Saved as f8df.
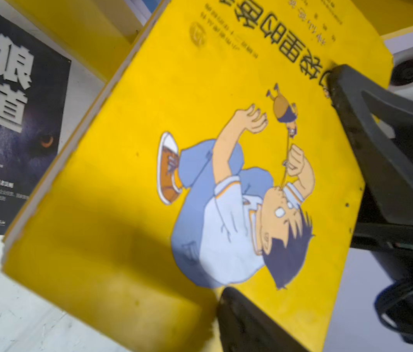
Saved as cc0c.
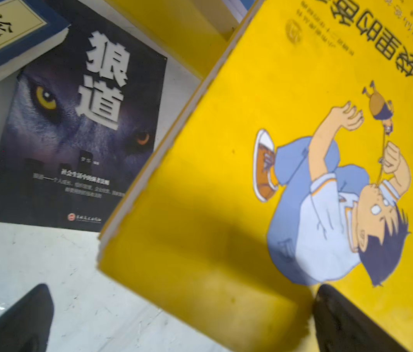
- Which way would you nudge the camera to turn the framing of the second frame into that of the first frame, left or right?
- right
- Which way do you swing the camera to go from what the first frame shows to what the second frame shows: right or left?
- left
